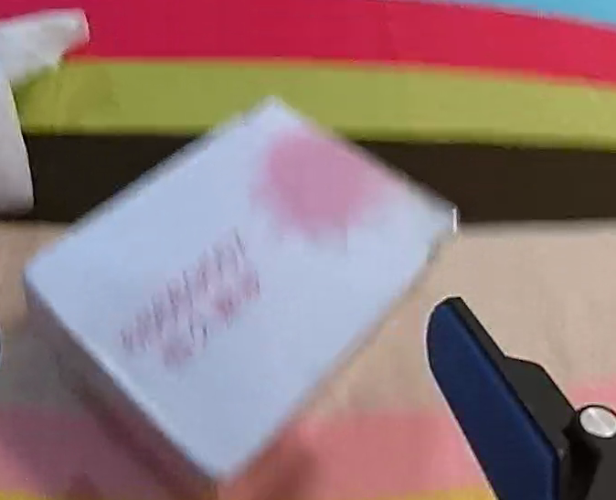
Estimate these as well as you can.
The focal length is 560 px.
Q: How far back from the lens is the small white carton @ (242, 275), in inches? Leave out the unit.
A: 4.7
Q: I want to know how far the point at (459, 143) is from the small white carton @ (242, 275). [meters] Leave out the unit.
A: 0.120
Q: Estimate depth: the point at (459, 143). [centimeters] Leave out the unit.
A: 20.6
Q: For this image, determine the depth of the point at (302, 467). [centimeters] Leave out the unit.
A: 13.2
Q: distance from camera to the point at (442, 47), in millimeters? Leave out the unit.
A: 242
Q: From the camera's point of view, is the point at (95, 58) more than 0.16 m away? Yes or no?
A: yes
